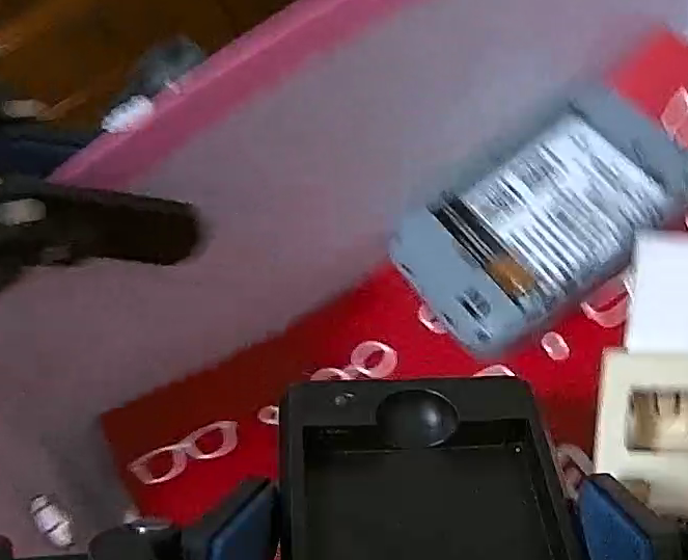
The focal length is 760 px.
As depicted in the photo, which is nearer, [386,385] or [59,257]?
[386,385]

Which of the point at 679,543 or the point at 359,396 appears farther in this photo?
the point at 359,396

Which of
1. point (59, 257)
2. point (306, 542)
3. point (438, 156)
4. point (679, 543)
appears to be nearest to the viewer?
point (679, 543)

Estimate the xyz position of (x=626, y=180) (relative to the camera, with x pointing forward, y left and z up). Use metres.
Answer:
(0.242, -0.092, 0.034)

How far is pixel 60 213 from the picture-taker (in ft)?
0.58

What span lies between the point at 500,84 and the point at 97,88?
0.96 metres

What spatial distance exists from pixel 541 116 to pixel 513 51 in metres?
0.03

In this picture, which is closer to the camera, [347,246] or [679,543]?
[679,543]

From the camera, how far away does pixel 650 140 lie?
24.7 centimetres

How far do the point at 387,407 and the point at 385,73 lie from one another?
4.21 inches

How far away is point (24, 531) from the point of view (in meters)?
0.20

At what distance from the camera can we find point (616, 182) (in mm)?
244

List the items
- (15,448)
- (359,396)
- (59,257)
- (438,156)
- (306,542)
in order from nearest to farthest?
(306,542) < (359,396) < (59,257) < (15,448) < (438,156)

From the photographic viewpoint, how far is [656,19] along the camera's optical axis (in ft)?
0.85

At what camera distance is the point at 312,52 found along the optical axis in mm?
203

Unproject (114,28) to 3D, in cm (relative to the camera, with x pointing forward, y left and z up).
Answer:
(103.2, 33.1, 35.7)

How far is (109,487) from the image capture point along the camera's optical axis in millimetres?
248

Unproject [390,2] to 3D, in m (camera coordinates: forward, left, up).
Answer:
(0.205, -0.012, 0.077)

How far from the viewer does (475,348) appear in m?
0.23

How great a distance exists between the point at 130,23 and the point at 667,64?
92.6 centimetres

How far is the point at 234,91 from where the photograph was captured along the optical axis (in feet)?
0.65

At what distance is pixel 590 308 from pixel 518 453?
0.313ft

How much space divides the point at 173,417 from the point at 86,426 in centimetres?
3.0
